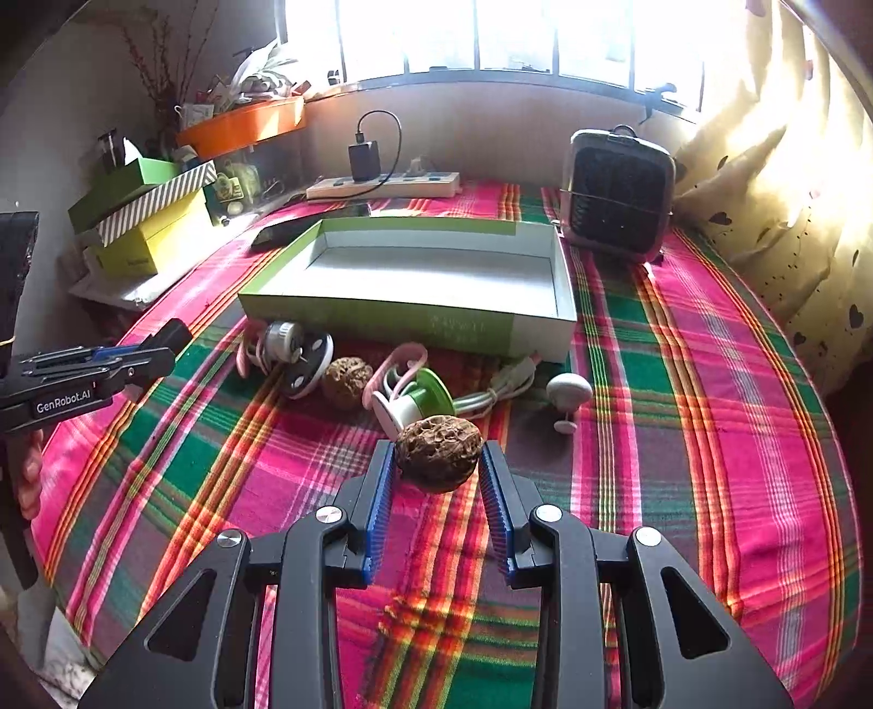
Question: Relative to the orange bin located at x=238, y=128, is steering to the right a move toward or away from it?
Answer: away from

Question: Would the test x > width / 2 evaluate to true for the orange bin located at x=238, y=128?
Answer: no

